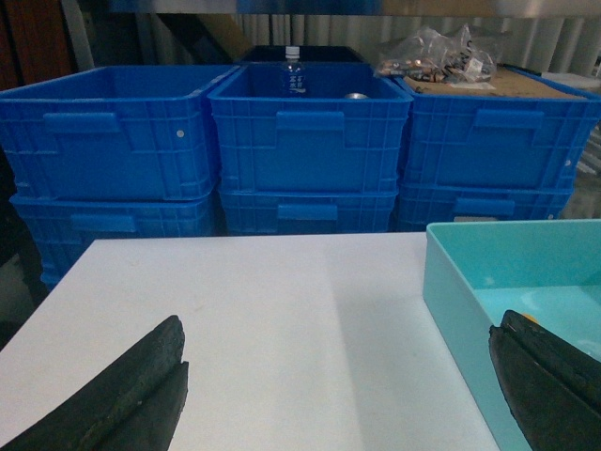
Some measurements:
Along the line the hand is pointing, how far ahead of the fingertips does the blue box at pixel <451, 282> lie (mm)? 238 millimeters from the fingertips.
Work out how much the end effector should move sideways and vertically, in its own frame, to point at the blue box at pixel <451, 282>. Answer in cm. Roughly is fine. It's 14 centimeters right and 17 centimeters down in the gripper's frame.
